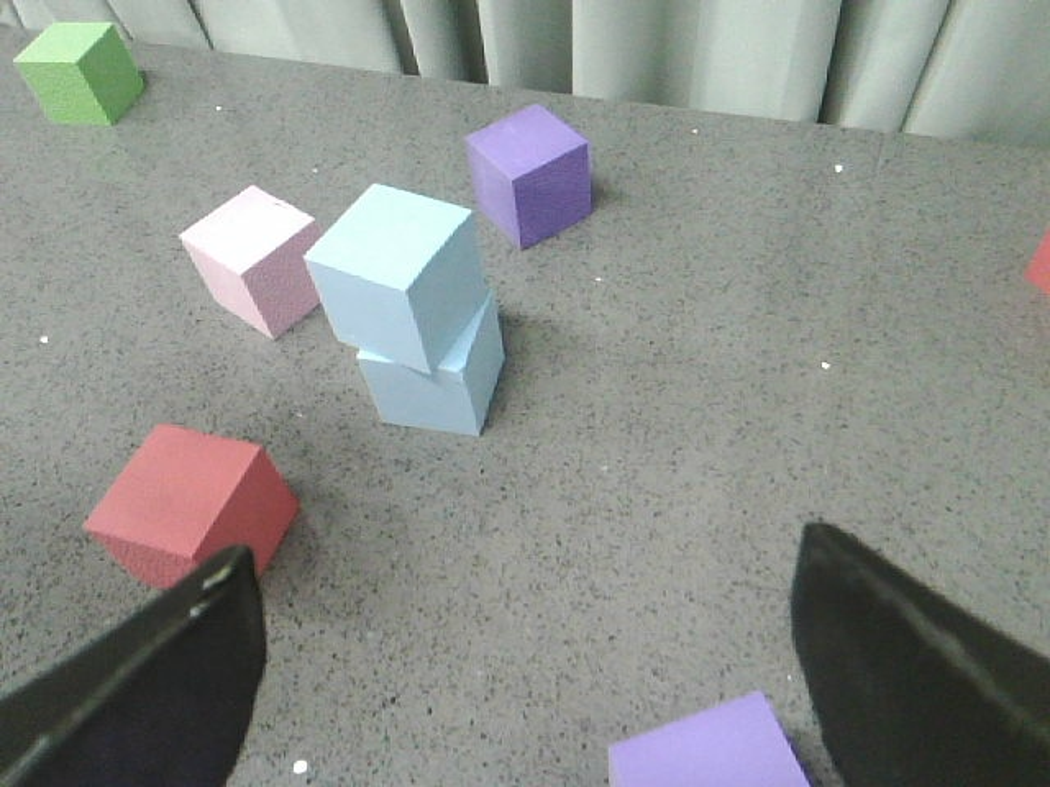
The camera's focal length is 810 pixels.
<question>If something is placed just right of the pink cube near 246,246 in the picture, is it on the side of the pink cube near 246,246 that faces the purple cube near 530,159?</question>
<answer>yes</answer>
<question>If I poke the red textured cube near 194,492 on its left side, will it slide toward the centre of the photo?</question>
<answer>yes</answer>
<question>If objects are stored in an array ordered by image column, with index 0 at the left, which gets index 0: the purple cube near 530,159 or the red textured cube near 194,492?</question>
<answer>the red textured cube</answer>
<question>If pixels are streamed from the bottom row upward, does the pink cube near 246,246 arrive before the red textured cube near 194,492?</question>
<answer>no</answer>
<question>To tow the pink cube near 246,246 toward the nearer side edge of the picture, do you pull it left?</question>
<answer>yes</answer>
